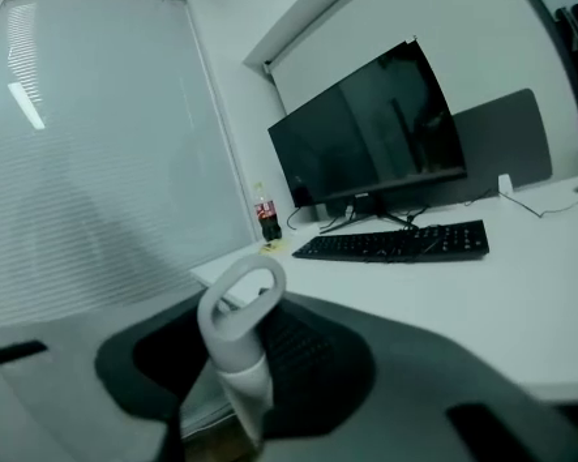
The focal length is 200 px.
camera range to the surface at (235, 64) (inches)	33.5
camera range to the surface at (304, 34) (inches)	29.3
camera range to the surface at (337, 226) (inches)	28.2
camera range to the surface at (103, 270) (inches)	19.0
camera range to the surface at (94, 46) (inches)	13.4
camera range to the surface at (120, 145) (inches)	19.9
